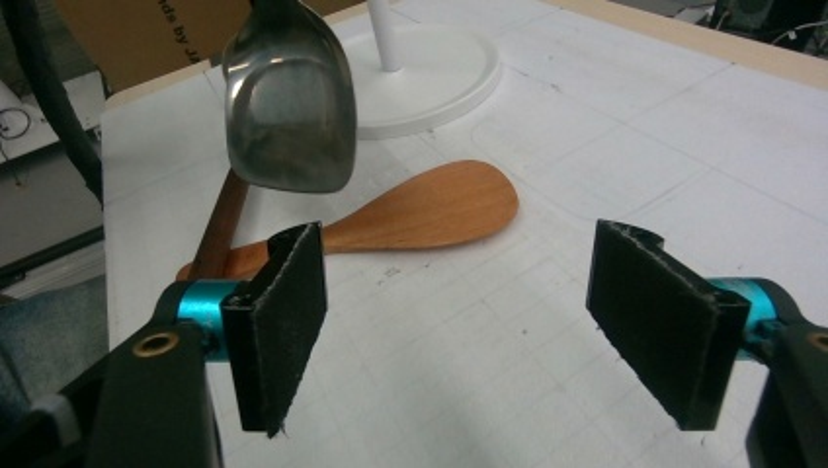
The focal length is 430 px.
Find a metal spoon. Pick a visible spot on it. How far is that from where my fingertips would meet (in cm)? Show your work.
Where the fingertips would meet: pixel (447, 257), depth ≈ 11.2 cm
Metal spoon: pixel (291, 104), depth ≈ 20.1 cm
Forward = object depth - fingertip depth = 20.1 - 11.2 = 8.9 cm
Right of the fingertips ≈ -6.7 cm
Down from the fingertips ≈ -6.8 cm
Distance = √(forward² + right² + down²) = √(8.9² + (-6.7)² + (-6.8)²) = 13.1 cm
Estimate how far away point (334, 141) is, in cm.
20.8
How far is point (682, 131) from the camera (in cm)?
30.2
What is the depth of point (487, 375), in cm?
20.1
